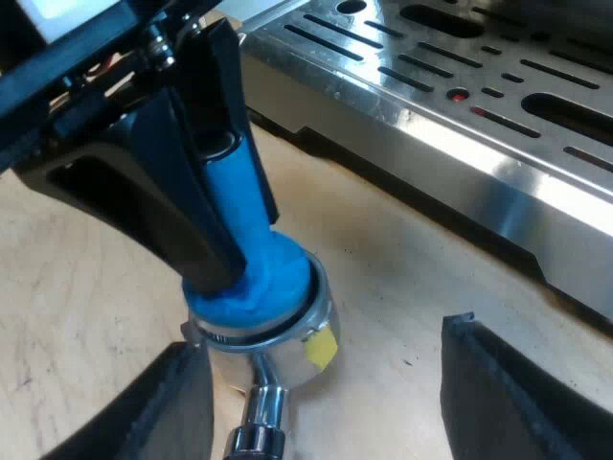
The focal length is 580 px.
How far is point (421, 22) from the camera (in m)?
0.350
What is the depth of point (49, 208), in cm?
36.0
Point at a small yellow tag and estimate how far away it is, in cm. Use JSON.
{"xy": [320, 347], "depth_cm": 23.2}
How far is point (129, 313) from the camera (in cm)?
29.5
